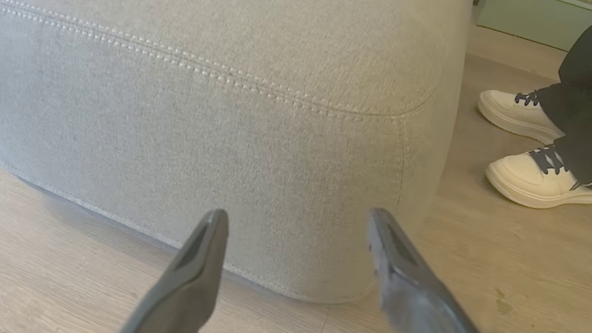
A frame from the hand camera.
range the surface at [488, 248] to the surface at [272, 208] - 49.0 cm
range the surface at [341, 258] to the surface at [522, 122] - 75.9 cm
range the surface at [496, 106] to the surface at [158, 321] - 97.7 cm
deeper object, the surface at [341, 258] vs the surface at [496, 106] - the surface at [496, 106]
farther from viewpoint the surface at [522, 122] vs the surface at [488, 248] - the surface at [522, 122]
the surface at [378, 102] observed depth - 26.7 cm
